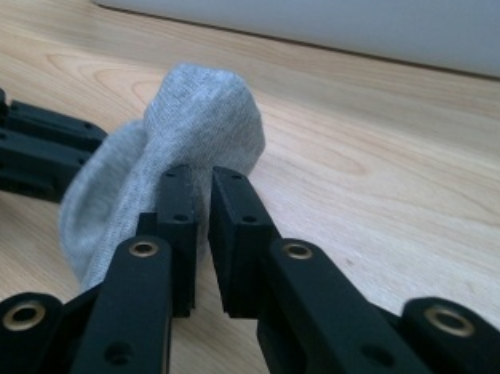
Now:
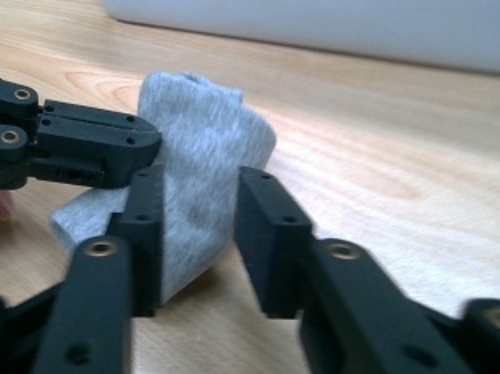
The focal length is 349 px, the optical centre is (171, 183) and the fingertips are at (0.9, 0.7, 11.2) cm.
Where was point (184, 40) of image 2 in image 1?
[163, 27]
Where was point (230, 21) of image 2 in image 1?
[207, 10]
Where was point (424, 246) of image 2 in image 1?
[370, 214]
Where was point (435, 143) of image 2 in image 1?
[383, 126]
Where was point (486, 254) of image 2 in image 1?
[420, 220]
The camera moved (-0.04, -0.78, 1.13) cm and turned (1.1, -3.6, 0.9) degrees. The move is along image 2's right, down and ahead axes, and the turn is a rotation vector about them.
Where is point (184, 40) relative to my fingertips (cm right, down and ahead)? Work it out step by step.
In image 1: (163, 27)
Lens distortion: small
Without the rotation = (163, 27) rotated by (-1.1, 3.6, -0.9) degrees = (183, 35)
Disparity in y = 35 − 40 = -5 px, too small to triangulate
Estimated depth ≈ 21.4 cm
Right of the camera = (x − centre x) × depth / focal length = (184 − 171) × 21.4 / 349 = 0.8 cm
Down from the camera = (y − centre y) × depth / focal length = (40 − 183) × 21.4 / 349 = -8.8 cm
From the fingertips = (right, down, depth) − fingertips = (0.8, -8.8, 21.4) − (0.9, 0.7, 11.2) = (-0.1, -9.5, 10.2) cm
If I closed now, would that point be between the fingertips? no
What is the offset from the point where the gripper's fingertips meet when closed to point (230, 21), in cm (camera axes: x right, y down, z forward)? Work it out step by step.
In image 1: (207, 10)
Lens distortion: small
Without the rotation = (207, 10) rotated by (-1.1, 3.6, -0.9) degrees = (226, 16)
Disparity in y = 16 − 21 = -5 px, too small to triangulate
Estimated depth ≈ 19.2 cm
Right of the camera = (x − centre x) × depth / focal length = (230 − 171) × 19.2 / 349 = 3.2 cm
Down from the camera = (y − centre y) × depth / focal length = (21 − 183) × 19.2 / 349 = -8.9 cm
From the fingertips = (right, down, depth) − fingertips = (3.2, -8.9, 19.2) − (0.9, 0.7, 11.2) = (2.3, -9.6, 8.0) cm
If I closed now, would that point be between the fingertips? no
